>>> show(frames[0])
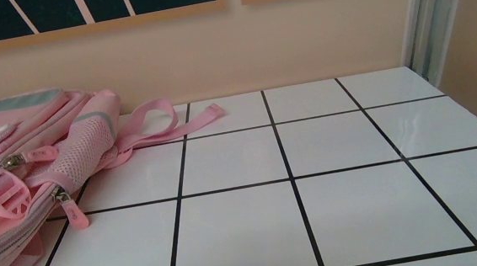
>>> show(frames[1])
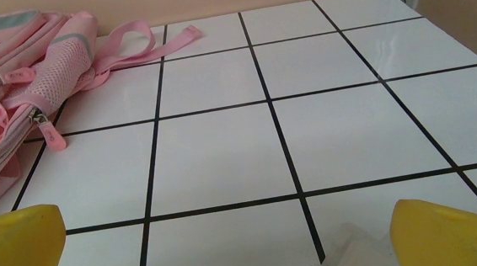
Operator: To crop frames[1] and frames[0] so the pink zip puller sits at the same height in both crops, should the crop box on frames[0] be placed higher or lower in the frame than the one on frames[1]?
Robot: lower
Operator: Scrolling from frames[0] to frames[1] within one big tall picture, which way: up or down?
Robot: down
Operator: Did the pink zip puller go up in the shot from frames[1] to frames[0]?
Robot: no
